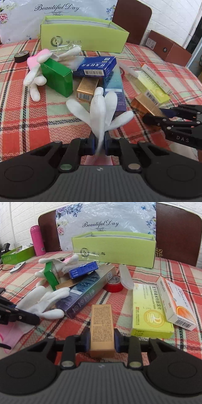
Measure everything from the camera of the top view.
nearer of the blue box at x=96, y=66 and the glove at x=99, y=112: the glove
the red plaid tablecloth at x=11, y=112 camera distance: 0.16 m
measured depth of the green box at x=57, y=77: 0.18 m
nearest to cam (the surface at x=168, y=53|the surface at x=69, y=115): the surface at x=69, y=115
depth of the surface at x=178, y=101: 0.31 m
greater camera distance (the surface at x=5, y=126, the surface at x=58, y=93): the surface at x=58, y=93
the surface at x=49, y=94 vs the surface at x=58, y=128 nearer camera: the surface at x=58, y=128
